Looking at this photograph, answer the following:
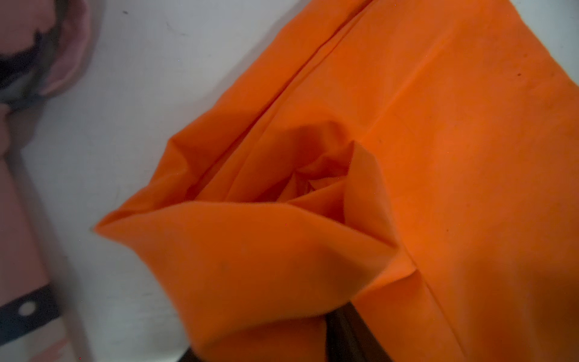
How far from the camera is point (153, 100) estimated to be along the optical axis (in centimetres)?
8.5

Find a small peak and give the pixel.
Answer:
(282, 238)

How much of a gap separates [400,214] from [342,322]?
0.206 ft

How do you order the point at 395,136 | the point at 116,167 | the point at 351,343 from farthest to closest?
1. the point at 395,136
2. the point at 116,167
3. the point at 351,343

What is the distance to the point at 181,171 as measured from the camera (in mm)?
81

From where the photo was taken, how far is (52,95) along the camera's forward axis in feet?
0.253

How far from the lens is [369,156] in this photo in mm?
100

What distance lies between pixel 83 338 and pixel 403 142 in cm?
16.7

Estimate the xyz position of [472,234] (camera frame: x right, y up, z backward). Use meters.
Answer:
(0.109, -0.031, -0.119)

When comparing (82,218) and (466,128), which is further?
(466,128)

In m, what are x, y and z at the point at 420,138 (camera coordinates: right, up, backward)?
(0.073, 0.020, -0.110)

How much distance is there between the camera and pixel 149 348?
8.8 cm

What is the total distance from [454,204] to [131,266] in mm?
166

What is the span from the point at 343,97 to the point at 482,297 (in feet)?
0.454

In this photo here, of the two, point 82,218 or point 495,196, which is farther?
point 495,196

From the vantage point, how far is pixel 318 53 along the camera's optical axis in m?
0.096

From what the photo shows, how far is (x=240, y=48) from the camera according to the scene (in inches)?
3.59

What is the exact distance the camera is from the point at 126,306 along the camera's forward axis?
0.086m
